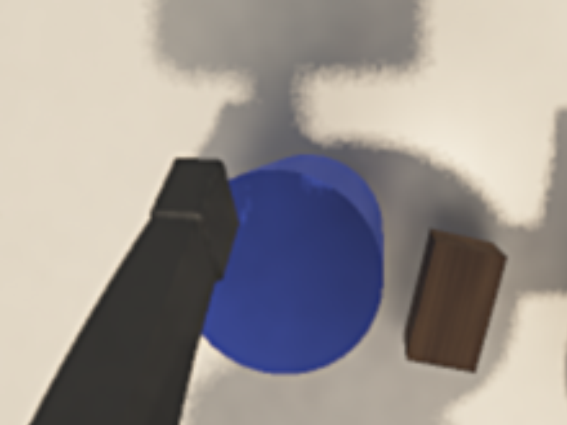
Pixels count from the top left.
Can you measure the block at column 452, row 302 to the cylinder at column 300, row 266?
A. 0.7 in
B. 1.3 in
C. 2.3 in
C. 2.3 in
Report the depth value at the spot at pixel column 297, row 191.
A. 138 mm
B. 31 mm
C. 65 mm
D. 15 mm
A. 138 mm
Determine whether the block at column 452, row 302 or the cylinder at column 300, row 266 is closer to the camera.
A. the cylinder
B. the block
A. the cylinder
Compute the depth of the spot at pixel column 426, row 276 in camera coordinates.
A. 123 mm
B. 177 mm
B. 177 mm
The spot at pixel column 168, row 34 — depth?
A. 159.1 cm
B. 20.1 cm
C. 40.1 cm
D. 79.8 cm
B. 20.1 cm
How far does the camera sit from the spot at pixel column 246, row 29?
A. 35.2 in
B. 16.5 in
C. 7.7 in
C. 7.7 in
